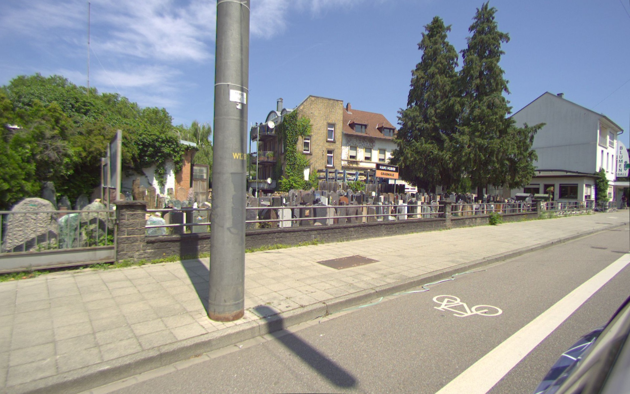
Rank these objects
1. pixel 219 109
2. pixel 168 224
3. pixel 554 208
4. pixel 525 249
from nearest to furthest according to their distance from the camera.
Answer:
pixel 219 109, pixel 168 224, pixel 525 249, pixel 554 208

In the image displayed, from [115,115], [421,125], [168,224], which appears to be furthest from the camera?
[421,125]

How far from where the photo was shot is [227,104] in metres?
3.52

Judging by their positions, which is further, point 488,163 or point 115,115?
point 488,163

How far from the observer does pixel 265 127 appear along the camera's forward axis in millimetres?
40653

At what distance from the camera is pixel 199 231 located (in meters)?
7.71

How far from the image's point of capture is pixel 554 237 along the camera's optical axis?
11.2 m

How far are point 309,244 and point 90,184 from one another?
36.2 ft

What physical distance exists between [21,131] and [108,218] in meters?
3.85

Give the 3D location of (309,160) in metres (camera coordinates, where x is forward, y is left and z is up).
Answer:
(38.56, 0.20, 3.77)

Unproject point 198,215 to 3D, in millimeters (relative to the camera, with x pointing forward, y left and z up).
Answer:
(7835, 2704, -527)

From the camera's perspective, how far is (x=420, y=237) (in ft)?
31.8

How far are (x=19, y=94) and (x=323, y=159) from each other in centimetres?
2974

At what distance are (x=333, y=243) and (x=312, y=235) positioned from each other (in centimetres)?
62

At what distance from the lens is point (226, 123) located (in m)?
3.53

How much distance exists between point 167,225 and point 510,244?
8961mm

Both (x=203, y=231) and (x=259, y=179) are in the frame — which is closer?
(x=203, y=231)

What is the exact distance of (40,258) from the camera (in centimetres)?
475

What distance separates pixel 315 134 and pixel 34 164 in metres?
32.9

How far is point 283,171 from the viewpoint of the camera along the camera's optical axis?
39856mm

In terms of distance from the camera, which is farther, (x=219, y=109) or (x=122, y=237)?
(x=122, y=237)

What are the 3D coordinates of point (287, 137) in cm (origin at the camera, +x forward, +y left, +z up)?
(3724, 260, 618)

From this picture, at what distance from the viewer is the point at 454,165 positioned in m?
25.5
